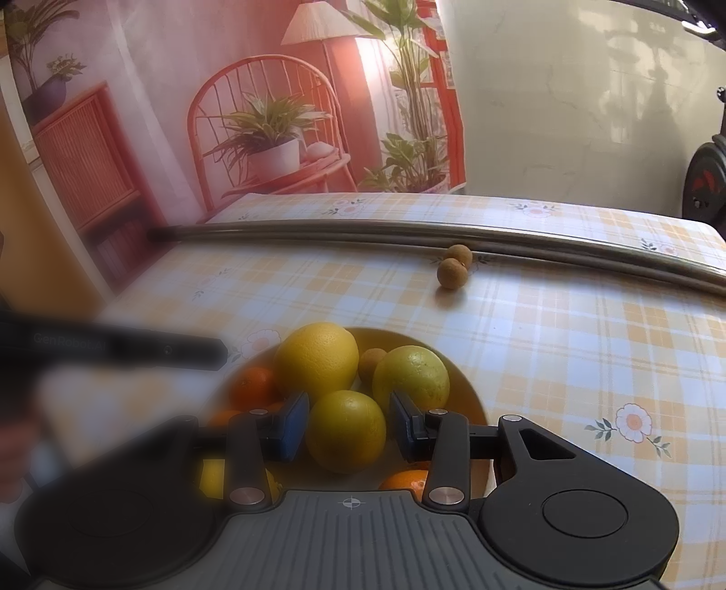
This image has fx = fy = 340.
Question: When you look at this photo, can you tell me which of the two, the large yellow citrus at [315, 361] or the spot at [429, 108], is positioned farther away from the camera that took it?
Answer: The spot at [429, 108] is more distant.

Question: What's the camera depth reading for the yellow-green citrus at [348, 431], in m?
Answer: The camera is 0.166 m from the yellow-green citrus at [348, 431].

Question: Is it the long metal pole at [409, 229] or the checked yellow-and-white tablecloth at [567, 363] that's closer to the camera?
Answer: The checked yellow-and-white tablecloth, by the look of it.

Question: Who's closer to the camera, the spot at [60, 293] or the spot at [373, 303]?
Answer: Going with the spot at [373, 303].

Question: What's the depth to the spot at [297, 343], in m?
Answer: Somewhere near 0.211 m.

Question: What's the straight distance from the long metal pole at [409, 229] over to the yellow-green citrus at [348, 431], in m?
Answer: That's roughly 0.247 m.

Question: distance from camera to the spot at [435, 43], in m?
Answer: It's 0.811 m away.

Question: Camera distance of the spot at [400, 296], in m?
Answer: I'd estimate 0.308 m.

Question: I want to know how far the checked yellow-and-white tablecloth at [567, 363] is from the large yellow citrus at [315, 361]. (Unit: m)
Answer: Somewhere around 0.178 m.

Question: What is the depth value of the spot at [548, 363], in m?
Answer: About 0.212 m from the camera.

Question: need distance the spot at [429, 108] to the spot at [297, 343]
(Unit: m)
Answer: Around 1.039 m.

